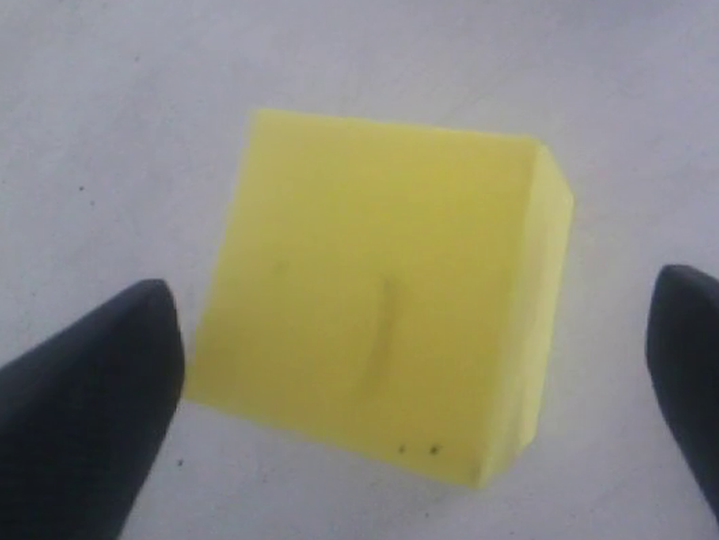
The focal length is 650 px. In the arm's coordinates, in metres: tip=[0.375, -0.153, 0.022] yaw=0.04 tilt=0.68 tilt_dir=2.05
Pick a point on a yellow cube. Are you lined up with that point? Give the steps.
Yellow cube: at (373, 239)
Spot straight below the gripper: (401, 347)
Gap right in the picture ≈ -0.002 m
Gap up in the picture ≈ 0.018 m
Picture right, in the arm's axes = (cos(yaw), sin(yaw)) = (cos(0.04), sin(0.04)) = (0.999, 0.040)
Picture up, in the arm's axes = (-sin(yaw), cos(yaw)) = (-0.040, 0.999)
Move = gap right * picture right + gap up * picture up = -0.002 * (0.999, 0.040) + 0.018 * (-0.040, 0.999) = (-0.003, 0.018) m
Target = tip + move = (0.375, -0.153) + (-0.003, 0.018) = (0.372, -0.135) m
Length of the move = sqrt((-0.003)^2 + 0.018^2) = 0.018 m
Lined up (within 0.02 m)? 0.018 < 0.02, so yes
